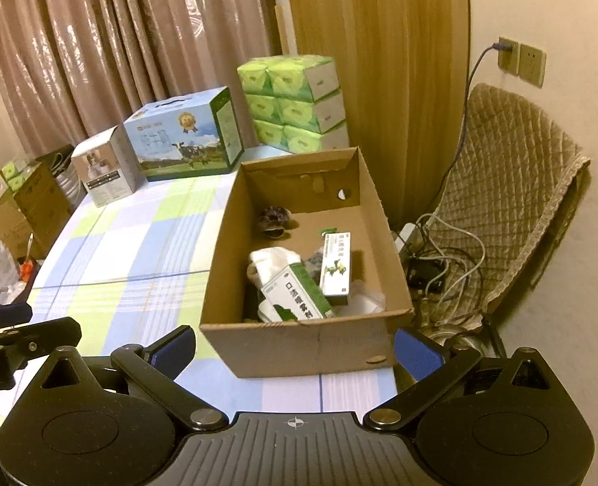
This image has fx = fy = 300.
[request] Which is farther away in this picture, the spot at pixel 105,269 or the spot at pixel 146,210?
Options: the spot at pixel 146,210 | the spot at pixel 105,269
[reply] the spot at pixel 146,210
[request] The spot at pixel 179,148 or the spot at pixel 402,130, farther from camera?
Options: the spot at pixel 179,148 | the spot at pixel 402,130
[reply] the spot at pixel 402,130
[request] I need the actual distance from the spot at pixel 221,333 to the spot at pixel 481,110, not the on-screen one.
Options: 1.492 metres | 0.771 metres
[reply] 0.771 metres
